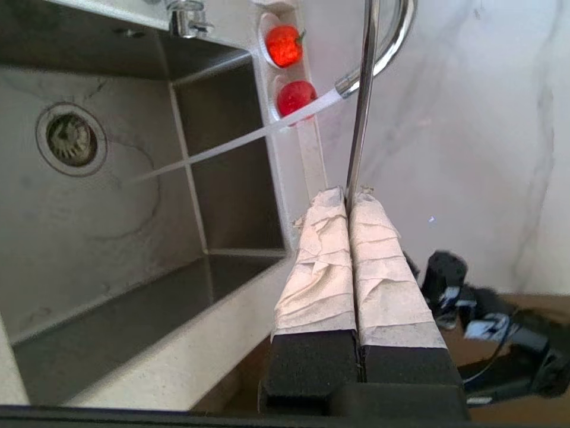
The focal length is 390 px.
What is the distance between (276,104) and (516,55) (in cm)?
44.8

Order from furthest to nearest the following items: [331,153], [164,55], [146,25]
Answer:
[331,153] > [164,55] > [146,25]

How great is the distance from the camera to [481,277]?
2.454 ft

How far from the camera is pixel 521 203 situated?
69.0cm

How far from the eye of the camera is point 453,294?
55.4cm

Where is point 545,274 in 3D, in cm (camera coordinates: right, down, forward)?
(48.7, 11.4, 69.2)

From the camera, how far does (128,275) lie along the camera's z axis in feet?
2.431

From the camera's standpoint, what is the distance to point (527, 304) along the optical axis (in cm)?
71.7

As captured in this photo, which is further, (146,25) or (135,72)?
(135,72)

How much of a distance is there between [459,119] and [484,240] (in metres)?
0.239

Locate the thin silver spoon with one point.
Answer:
(361, 113)

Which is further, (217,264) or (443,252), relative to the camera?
(217,264)

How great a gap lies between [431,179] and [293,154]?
0.295 meters

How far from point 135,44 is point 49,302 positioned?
422 mm

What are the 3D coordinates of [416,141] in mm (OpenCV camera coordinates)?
(265, -146, 763)

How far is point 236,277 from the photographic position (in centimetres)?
72.3

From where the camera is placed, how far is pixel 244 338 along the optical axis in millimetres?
632

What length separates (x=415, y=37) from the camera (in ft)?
2.390
